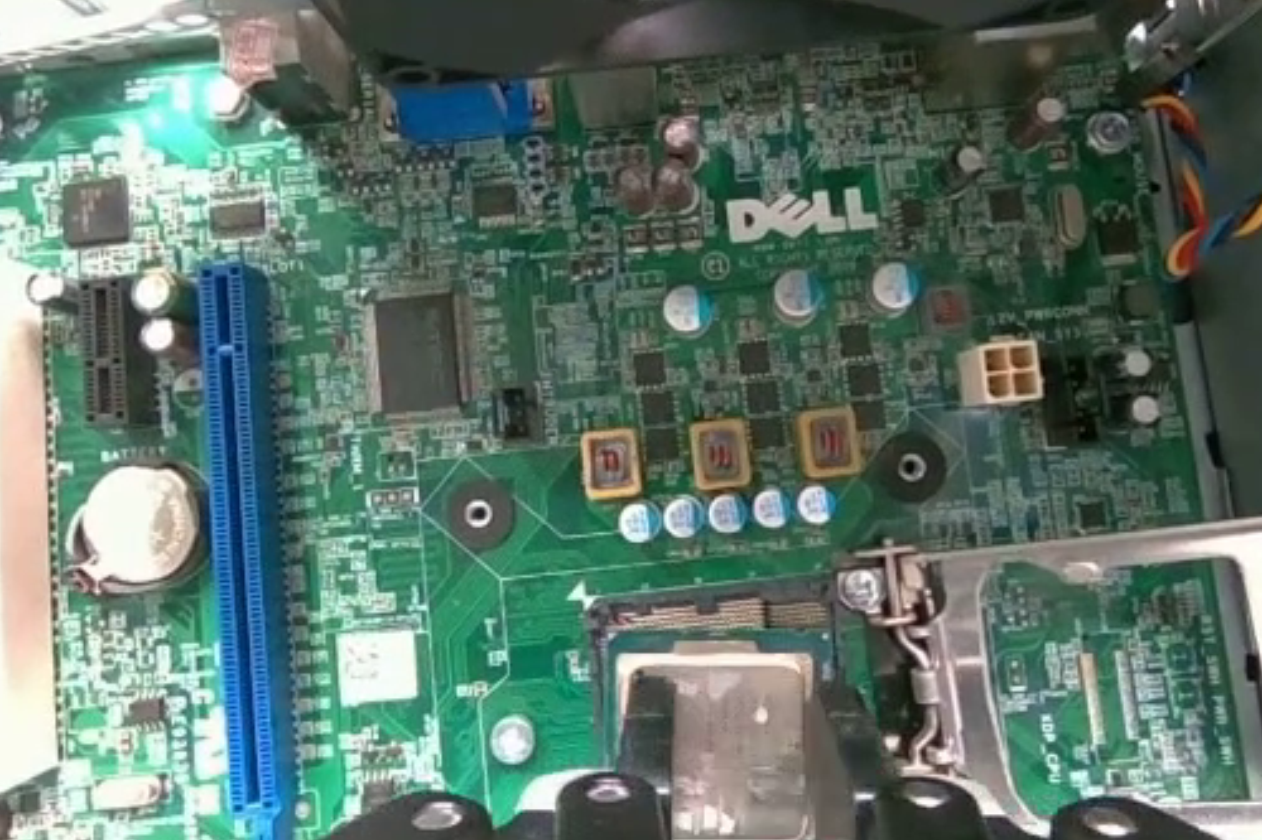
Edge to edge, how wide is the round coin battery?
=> About 0.023 meters
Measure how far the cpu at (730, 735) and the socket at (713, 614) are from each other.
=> About 0.019 meters
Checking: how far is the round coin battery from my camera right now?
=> About 0.164 meters
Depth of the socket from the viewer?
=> About 0.165 meters
